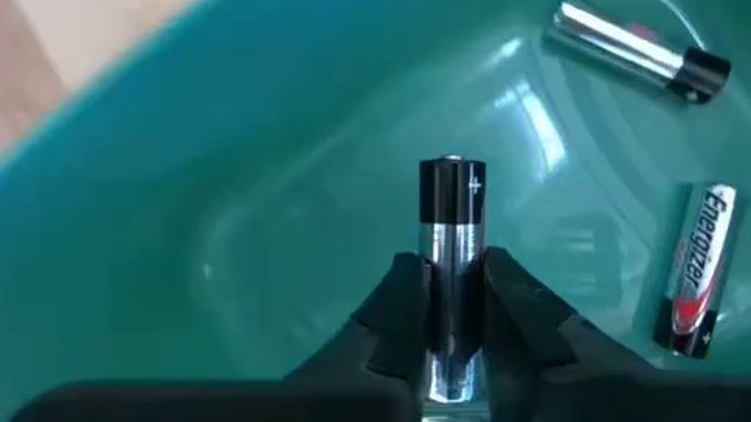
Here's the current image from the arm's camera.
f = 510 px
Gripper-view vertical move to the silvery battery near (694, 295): down
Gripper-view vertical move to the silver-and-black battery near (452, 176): up
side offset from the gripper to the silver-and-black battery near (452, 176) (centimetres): right by 0.3
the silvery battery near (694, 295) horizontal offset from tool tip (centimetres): right by 7.8
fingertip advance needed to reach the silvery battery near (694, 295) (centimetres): 2.8
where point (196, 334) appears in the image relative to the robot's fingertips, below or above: below
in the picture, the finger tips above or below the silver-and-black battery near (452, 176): below
